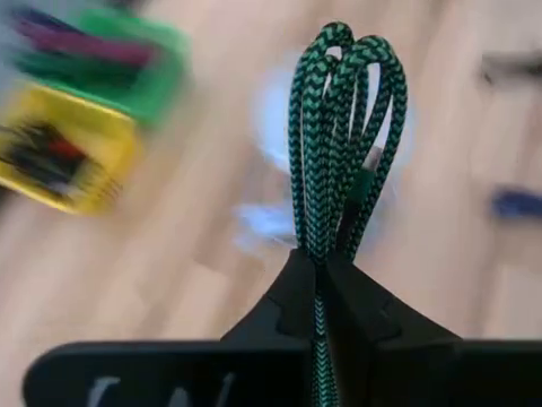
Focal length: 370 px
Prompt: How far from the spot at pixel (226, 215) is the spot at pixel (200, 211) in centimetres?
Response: 2.9cm

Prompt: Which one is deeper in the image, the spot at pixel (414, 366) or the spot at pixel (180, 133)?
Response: The spot at pixel (180, 133)

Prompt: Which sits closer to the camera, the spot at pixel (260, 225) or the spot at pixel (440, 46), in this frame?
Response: The spot at pixel (260, 225)

